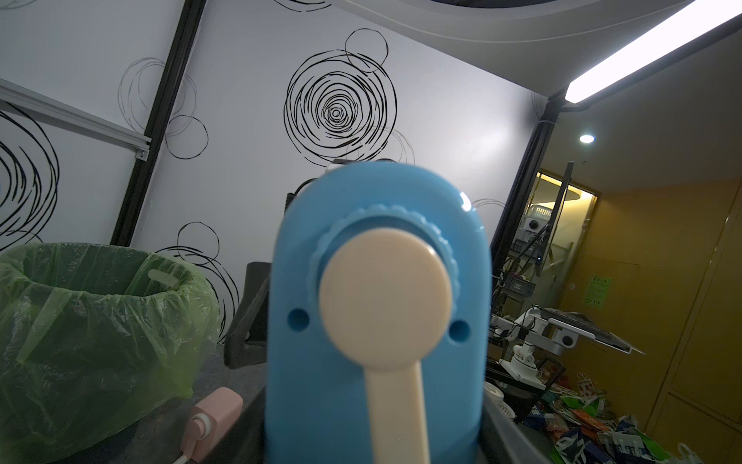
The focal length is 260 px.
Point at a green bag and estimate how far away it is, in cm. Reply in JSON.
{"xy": [80, 333], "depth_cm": 27.2}
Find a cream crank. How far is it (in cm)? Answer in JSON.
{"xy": [385, 305], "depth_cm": 5.4}
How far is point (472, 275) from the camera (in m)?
0.063
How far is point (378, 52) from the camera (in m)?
0.747
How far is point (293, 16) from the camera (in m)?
0.734
